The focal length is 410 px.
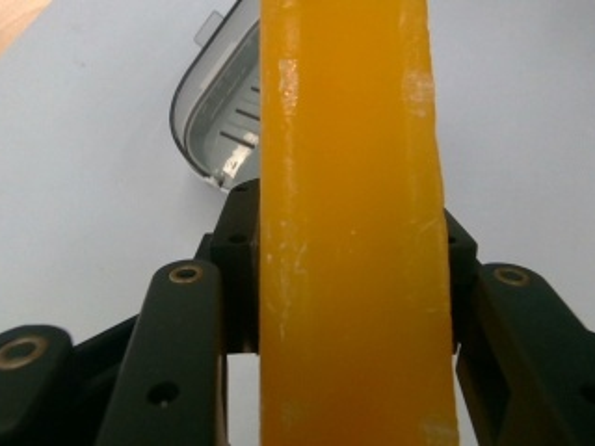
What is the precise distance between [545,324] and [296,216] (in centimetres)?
4.5

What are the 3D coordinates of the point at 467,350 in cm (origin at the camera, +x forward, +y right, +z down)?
(7.9, 3.3, 2.5)

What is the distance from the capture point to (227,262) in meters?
0.083

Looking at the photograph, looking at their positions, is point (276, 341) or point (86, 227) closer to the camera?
point (276, 341)

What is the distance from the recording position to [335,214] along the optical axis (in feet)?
0.242

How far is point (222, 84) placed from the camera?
22.0 cm

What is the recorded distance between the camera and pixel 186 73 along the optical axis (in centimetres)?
20.8

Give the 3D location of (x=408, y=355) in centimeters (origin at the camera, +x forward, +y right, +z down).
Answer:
(7.0, 1.9, 2.3)

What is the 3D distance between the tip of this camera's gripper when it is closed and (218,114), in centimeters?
13.4

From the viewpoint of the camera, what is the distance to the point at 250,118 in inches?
8.66

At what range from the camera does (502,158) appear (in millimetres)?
249

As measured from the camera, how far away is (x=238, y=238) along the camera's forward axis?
87 millimetres

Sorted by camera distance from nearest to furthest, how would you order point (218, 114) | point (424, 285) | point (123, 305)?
point (424, 285), point (218, 114), point (123, 305)

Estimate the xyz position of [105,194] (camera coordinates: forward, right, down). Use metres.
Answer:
(0.257, -0.122, -0.018)

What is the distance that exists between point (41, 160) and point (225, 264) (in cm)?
24.1

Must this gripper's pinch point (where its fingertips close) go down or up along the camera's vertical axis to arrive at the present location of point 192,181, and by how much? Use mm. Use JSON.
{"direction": "up", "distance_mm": 22}

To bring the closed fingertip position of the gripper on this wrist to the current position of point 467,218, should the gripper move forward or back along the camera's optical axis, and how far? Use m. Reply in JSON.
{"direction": "forward", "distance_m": 0.135}

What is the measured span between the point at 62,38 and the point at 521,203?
328mm

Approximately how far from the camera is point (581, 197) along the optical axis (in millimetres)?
243

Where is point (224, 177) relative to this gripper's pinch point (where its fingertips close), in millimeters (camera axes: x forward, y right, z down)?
(97, -42, -18)

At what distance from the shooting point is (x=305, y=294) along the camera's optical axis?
72mm

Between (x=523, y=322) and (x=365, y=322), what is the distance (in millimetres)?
25

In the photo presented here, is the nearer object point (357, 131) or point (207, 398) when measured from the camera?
point (207, 398)

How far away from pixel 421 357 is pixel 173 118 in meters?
0.177

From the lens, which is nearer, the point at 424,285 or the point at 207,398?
the point at 207,398

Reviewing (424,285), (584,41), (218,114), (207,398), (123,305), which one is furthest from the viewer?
(584,41)

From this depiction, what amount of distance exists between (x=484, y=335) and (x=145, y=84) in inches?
10.56
